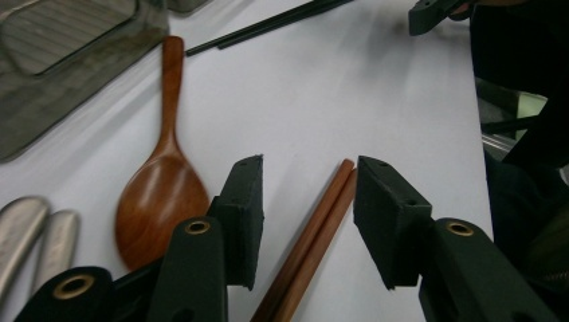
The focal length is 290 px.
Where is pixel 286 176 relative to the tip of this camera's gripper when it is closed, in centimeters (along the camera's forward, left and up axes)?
(6.3, 0.8, -0.2)

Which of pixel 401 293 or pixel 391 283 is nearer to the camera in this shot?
pixel 391 283

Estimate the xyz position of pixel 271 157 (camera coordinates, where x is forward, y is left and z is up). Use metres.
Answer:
(0.183, 0.008, 0.002)

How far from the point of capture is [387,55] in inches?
10.97

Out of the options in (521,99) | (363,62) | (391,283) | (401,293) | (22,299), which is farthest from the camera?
(521,99)

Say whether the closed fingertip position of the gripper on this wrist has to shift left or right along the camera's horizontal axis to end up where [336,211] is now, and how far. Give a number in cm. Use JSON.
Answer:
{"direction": "right", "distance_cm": 1.9}

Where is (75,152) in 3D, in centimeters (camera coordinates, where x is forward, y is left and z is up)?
(15.9, 11.5, 0.5)

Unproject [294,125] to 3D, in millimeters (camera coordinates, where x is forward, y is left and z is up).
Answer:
(202, -7, 25)

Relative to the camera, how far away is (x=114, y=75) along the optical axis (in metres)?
0.192

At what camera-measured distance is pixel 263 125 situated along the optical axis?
0.197 meters

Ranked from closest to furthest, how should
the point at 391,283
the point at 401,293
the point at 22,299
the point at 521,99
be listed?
the point at 391,283 < the point at 22,299 < the point at 401,293 < the point at 521,99

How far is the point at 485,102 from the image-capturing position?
1.220 metres

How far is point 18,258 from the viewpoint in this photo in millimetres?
121

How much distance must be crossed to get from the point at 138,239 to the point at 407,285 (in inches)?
4.25

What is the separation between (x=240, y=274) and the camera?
0.078m

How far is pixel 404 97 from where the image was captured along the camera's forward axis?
0.245 m

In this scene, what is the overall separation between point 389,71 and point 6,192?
278mm

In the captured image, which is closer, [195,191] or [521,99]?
[195,191]

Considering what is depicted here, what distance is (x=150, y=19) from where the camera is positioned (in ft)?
0.669

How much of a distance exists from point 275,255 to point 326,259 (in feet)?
0.088

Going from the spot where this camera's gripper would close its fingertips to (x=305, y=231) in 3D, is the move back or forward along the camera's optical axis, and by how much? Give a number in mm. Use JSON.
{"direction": "forward", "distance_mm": 40}

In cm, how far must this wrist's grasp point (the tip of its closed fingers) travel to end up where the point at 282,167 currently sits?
6.7

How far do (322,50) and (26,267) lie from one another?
24.9 centimetres

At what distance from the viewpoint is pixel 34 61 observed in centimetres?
13.9

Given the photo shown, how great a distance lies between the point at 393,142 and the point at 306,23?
0.512ft

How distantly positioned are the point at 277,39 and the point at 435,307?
0.804 feet

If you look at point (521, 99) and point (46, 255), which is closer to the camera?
point (46, 255)
